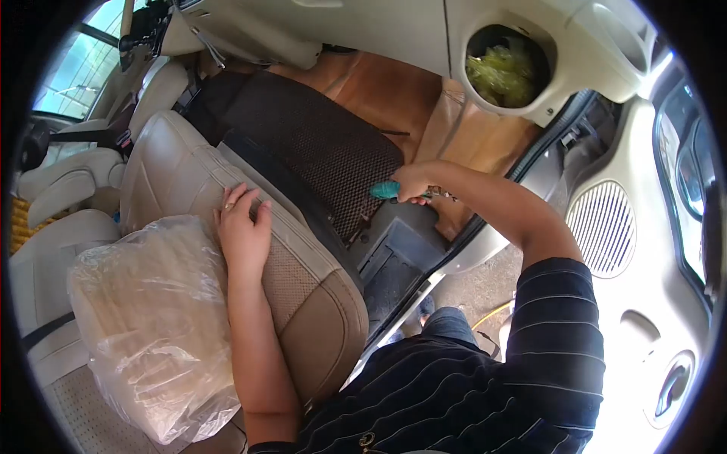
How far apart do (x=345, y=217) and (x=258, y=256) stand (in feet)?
1.420

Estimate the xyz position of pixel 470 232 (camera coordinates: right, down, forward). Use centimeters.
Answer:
(26.1, -1.7, 54.4)

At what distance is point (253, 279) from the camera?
0.243 meters

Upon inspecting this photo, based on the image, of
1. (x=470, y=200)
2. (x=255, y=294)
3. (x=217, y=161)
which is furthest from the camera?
(x=217, y=161)

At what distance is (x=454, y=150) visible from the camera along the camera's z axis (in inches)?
18.70

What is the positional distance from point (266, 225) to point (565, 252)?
341 mm

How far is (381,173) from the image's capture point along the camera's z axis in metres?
0.693

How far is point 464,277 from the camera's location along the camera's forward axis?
4.056ft

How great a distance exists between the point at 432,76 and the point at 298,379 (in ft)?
2.916

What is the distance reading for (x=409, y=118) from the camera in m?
0.642

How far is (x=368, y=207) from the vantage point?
0.674m

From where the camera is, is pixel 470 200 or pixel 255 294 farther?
pixel 470 200

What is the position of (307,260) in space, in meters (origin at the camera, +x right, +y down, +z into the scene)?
(-0.071, 0.026, 0.278)

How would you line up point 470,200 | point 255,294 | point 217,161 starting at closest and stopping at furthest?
point 255,294 → point 470,200 → point 217,161

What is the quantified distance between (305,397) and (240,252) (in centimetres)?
22.0

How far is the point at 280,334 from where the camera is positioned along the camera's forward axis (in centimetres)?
27.6

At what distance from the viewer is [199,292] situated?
225 millimetres

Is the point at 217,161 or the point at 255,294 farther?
the point at 217,161

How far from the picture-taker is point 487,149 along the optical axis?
0.429 metres

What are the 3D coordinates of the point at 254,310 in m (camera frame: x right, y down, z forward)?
(-0.129, 0.083, 0.238)

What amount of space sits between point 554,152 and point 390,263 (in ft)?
2.129

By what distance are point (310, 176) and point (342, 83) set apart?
13.51 inches
